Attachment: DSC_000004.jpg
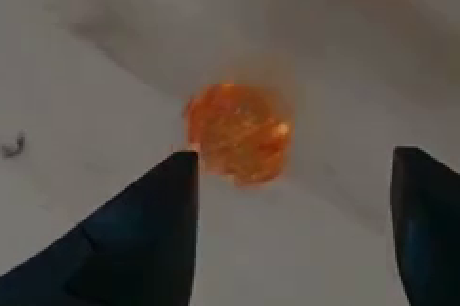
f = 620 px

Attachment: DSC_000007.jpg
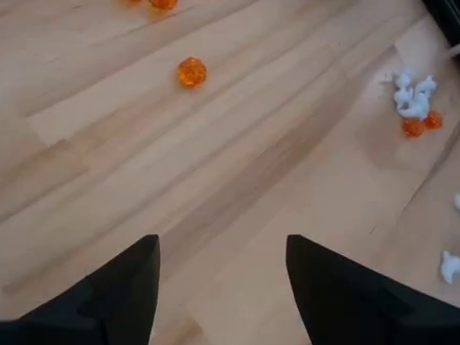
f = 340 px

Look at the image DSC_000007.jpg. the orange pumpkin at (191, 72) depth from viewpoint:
265 mm.
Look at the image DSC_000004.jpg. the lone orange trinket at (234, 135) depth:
136 mm.
